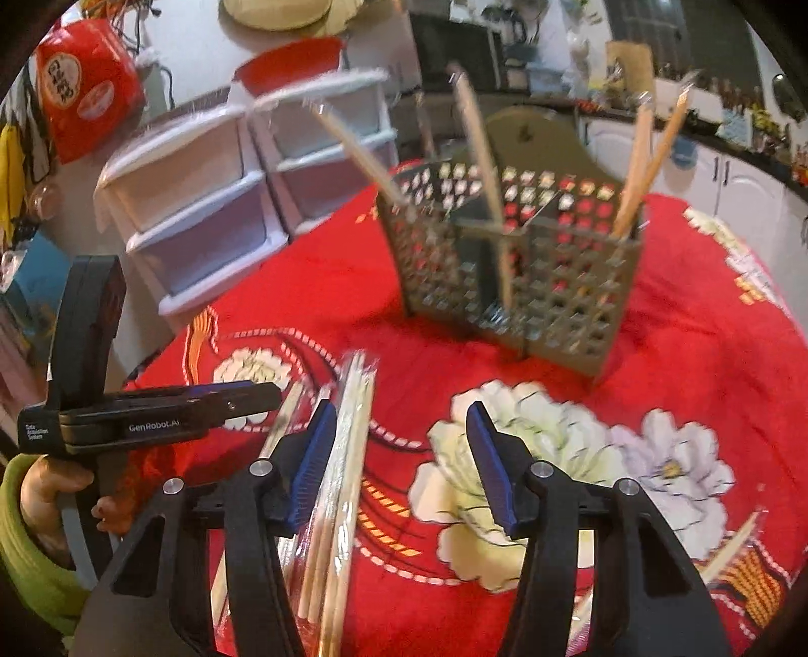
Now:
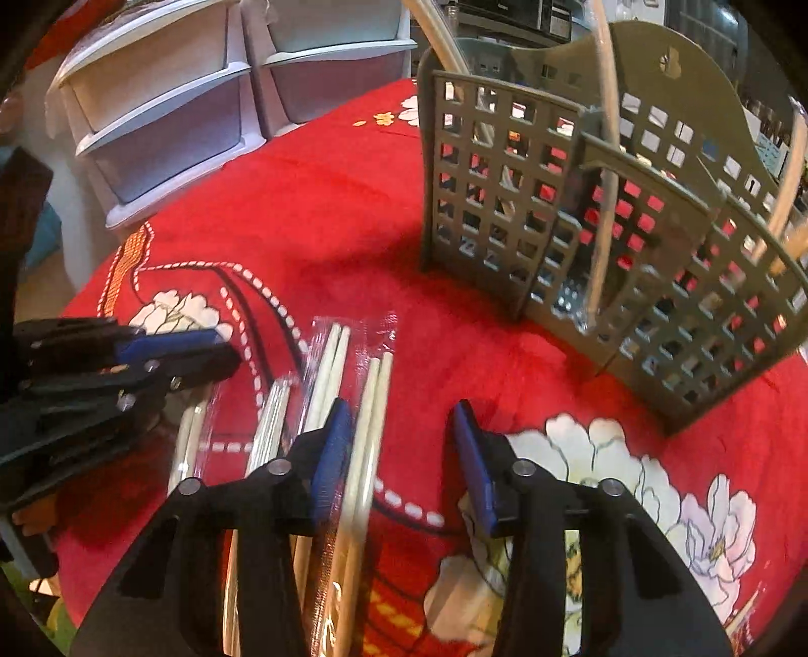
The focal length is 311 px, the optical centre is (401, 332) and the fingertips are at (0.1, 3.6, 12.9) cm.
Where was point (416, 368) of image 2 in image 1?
[402, 371]
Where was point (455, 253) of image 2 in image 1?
[422, 305]
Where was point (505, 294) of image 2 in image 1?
[456, 322]
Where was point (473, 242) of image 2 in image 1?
[430, 295]
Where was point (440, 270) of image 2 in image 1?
[417, 316]
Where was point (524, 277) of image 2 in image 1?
[458, 309]
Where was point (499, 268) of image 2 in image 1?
[446, 307]
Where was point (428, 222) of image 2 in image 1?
[402, 288]
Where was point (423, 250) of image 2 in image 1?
[404, 306]
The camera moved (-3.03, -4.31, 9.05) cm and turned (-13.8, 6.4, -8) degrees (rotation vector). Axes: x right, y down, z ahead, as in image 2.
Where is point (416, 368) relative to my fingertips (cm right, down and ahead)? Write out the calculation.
Same point in image 1: (402, 371)
Lens distortion: small
Without the rotation = (402, 371) rotated by (13.8, -6.4, 8) degrees = (367, 293)
Parallax in y = 293 - 368 = -75 px
Pixels from centre = 293 - 332 = -39 px
Depth = (focal length * move down - pixels from centre * move ahead) / parallax = (311 * (-4.31) - (-39) * 9.05) / (-75) = (-1340.41 - (-352.95)) / (-75) = -987.46 / (-75) = 13.2 cm
Right of the camera = (x - centre x) * depth / focal length = (416 - 401) * 13.2 / 311 = 0.6 cm
Down from the camera = (y - centre y) * depth / focal length = (368 - 332) * 13.2 / 311 = 1.5 cm
Offset = (right, down, depth) - fingertips = (0.6, 1.5, 13.2) - (0.1, 3.6, 12.9) = (0.5, -2.1, 0.3) cm
Between the fingers? no
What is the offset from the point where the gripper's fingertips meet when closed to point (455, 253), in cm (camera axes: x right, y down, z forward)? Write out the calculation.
Same point in image 1: (422, 305)
Lens distortion: small
Without the rotation = (422, 305) rotated by (13.8, -6.4, 8) degrees = (397, 228)
Parallax in x = 397 - 455 = -58 px
Pixels from centre = 397 - 401 = -4 px
Depth = (focal length * move right - pixels from centre * move ahead) / parallax = (311 * (-3.03) - (-4) * 9.05) / (-58) = (-942.33 - (-36.2)) / (-58) = -906.13 / (-58) = 15.6 cm
Right of the camera ≈ 2.8 cm
Down from the camera ≈ -4.1 cm
Offset = (right, down, depth) - fingertips = (2.8, -4.1, 15.6) - (0.1, 3.6, 12.9) = (2.7, -7.7, 2.7) cm
Between the fingers? no
